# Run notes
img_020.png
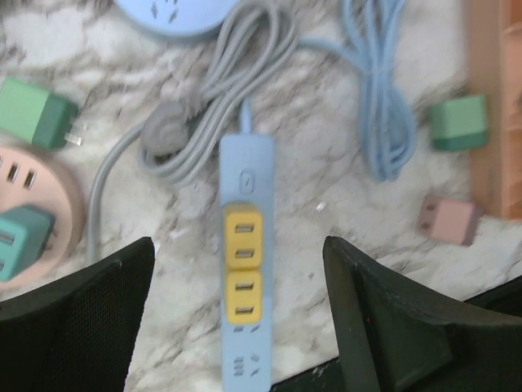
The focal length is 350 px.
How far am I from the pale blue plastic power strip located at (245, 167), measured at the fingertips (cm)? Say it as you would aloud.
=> Fourteen centimetres.
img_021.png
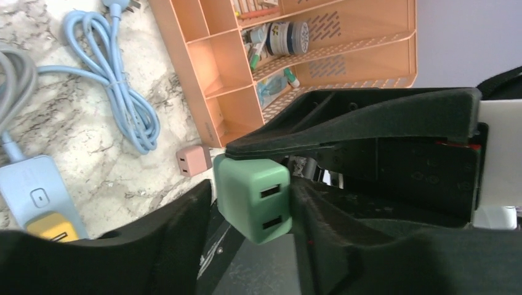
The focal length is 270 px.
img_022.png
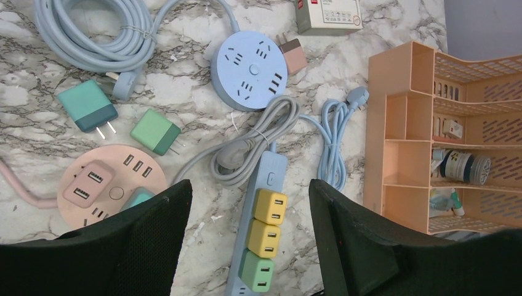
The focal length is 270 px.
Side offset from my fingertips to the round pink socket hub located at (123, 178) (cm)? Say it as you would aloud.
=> Fifteen centimetres to the left.
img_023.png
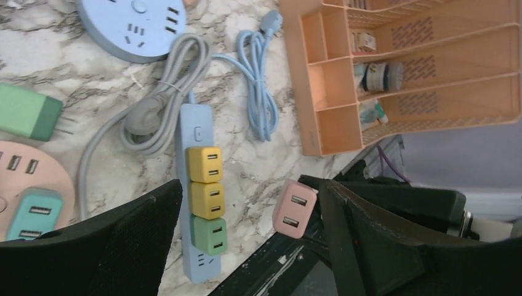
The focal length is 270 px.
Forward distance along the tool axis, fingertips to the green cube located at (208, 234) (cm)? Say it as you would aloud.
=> Four centimetres.
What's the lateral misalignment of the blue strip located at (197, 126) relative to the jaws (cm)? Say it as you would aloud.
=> Seven centimetres to the left.
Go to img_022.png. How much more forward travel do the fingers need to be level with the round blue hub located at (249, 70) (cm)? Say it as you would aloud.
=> Twenty-four centimetres.
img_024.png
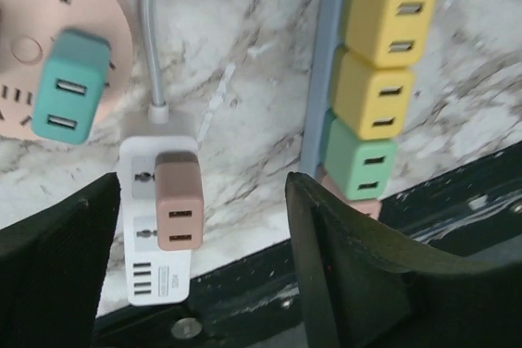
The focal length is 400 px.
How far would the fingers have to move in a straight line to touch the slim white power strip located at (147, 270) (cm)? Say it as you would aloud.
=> Eighteen centimetres.
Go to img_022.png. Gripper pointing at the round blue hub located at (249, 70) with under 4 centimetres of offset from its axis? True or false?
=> False.
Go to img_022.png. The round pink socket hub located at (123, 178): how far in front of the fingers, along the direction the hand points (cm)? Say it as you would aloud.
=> Nine centimetres.
